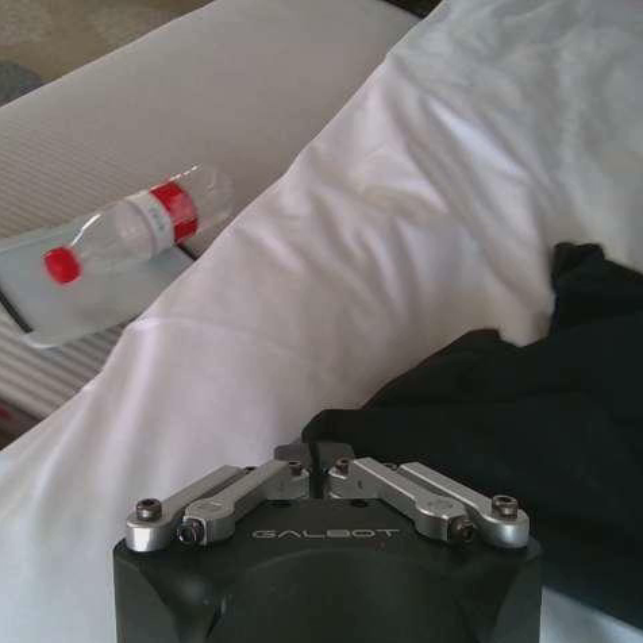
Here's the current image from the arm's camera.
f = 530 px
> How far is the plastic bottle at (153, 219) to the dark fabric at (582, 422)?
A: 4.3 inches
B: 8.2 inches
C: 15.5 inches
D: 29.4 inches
C
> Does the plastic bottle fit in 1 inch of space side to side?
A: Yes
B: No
B
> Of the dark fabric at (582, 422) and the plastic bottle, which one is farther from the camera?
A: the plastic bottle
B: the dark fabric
A
